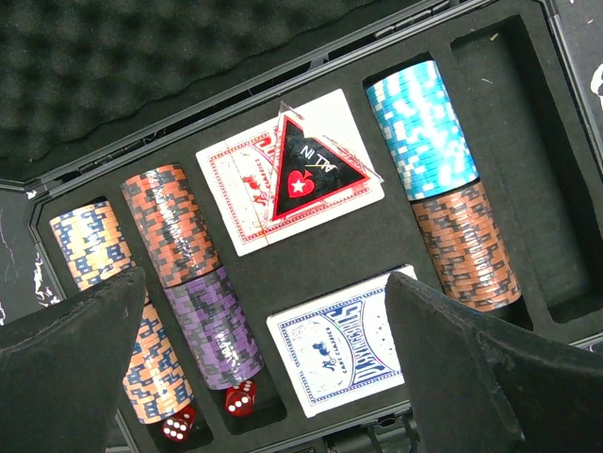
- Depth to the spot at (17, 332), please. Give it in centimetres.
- 8.1 cm
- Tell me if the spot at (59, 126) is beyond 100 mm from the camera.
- Yes
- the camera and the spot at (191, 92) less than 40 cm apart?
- Yes
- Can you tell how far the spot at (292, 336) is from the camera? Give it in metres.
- 0.241 m
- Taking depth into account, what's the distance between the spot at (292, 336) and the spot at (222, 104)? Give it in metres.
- 0.142 m
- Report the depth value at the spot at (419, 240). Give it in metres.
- 0.240 m
